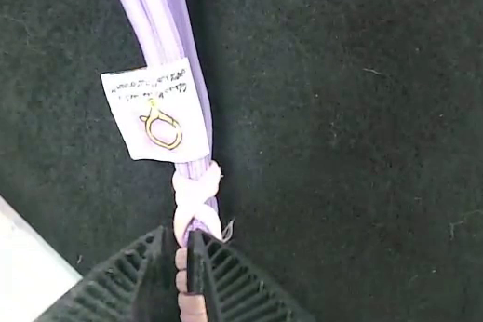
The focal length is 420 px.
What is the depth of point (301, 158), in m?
0.146
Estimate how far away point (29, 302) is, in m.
0.137
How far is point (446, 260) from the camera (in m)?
0.150
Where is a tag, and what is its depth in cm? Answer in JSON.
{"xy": [154, 105], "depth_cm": 12.3}
